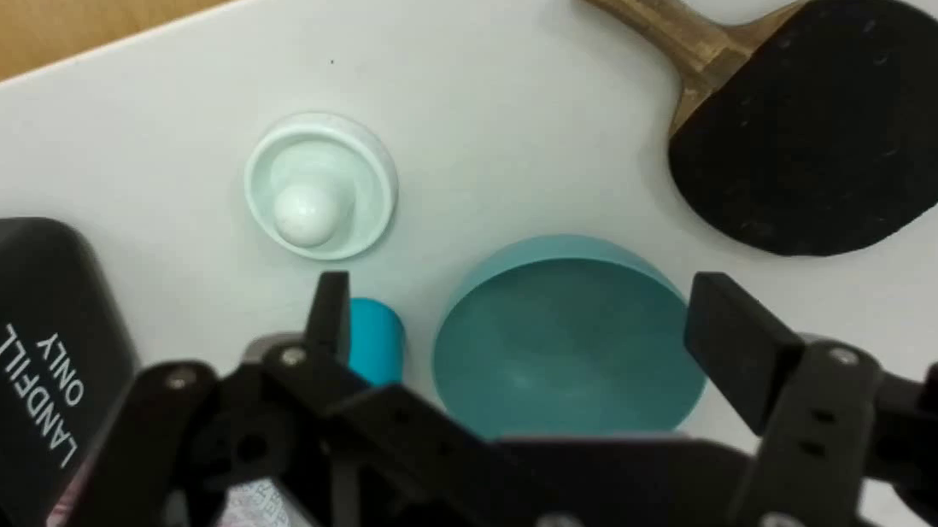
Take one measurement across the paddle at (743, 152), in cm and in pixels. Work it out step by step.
True span ≈ 13.5 cm
Edges: (726, 235), (774, 11)
Apparent span = √((774 − 726)² + (235 − 11)²) = 229 px
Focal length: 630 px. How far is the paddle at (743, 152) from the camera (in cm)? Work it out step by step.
Distance = focal length × true span ÷ apparent span = 630 × 13.5 ÷ 229 = 37.1 cm
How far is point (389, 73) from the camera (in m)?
0.392
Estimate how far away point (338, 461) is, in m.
0.096
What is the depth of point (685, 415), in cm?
39.7
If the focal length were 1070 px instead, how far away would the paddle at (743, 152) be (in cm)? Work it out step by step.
Distance = focal length × true span ÷ apparent span = 1070 × 13.5 ÷ 229 = 63.1 cm
